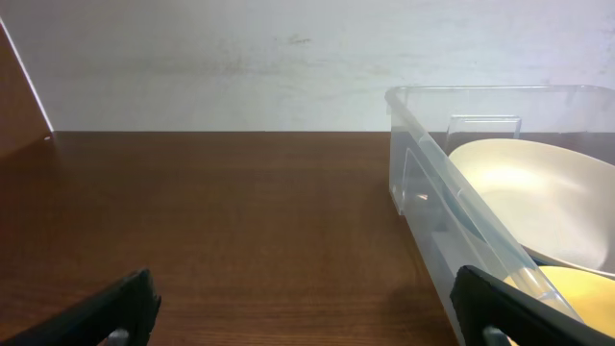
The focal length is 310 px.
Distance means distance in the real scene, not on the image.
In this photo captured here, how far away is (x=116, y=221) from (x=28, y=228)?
104 millimetres

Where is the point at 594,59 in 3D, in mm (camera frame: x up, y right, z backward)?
(204, 505, -547)

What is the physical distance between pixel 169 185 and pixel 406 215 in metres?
0.34

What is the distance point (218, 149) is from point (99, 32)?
0.30 metres

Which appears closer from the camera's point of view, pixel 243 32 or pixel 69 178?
pixel 69 178

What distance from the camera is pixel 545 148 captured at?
1.196 feet

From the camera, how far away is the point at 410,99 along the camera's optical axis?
395mm

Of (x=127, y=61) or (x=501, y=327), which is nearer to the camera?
(x=501, y=327)

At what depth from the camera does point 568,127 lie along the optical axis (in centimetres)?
41.3

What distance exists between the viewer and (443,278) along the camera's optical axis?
271 mm

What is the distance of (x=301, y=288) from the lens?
0.983 ft

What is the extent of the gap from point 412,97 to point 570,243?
0.759ft

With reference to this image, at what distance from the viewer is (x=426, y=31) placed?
53.9 cm

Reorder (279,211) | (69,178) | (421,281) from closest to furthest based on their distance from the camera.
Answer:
(421,281), (279,211), (69,178)

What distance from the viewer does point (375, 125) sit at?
0.62 meters

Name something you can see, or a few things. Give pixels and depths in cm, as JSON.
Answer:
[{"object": "yellow bowl", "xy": [577, 289], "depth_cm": 21.6}, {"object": "plate", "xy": [538, 196], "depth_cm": 36.2}]

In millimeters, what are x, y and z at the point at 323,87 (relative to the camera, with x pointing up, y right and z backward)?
(162, 27, -587)

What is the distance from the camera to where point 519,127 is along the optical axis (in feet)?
1.36
